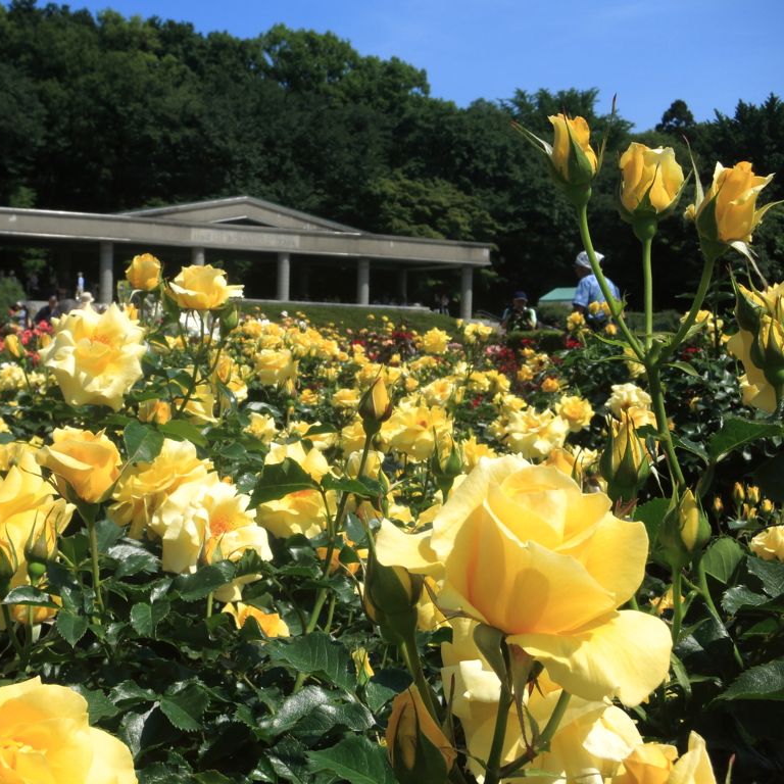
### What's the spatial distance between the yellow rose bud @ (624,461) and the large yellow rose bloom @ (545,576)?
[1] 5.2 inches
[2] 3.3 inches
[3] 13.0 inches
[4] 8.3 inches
1

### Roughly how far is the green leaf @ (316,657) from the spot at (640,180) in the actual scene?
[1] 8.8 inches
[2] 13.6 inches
2

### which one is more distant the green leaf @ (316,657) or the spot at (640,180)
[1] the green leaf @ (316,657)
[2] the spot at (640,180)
2

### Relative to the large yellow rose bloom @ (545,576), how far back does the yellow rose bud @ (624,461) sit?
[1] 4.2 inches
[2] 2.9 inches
1

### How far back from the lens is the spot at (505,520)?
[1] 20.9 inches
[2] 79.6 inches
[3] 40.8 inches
1

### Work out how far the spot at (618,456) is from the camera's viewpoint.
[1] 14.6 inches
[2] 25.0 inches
2

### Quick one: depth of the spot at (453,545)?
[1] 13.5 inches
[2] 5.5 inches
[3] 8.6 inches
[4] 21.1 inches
4

